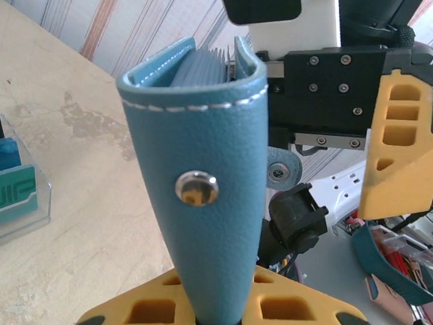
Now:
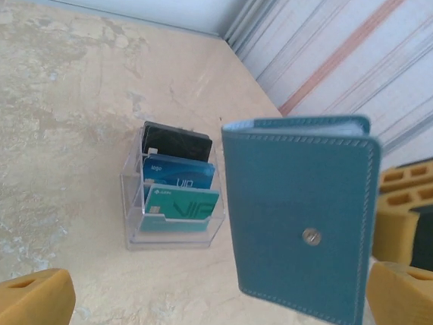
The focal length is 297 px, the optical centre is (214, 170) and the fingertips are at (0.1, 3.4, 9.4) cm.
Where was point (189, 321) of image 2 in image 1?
[57, 297]
